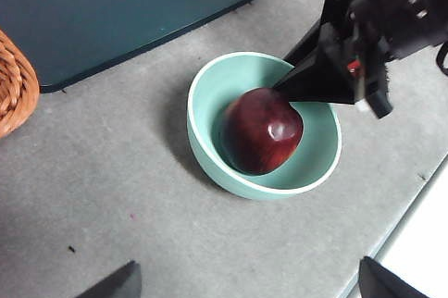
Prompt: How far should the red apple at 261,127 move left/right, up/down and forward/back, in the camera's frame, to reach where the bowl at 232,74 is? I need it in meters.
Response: left by 0.023 metres, then up by 0.047 metres, then forward by 0.037 metres

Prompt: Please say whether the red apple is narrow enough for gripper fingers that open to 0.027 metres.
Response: no

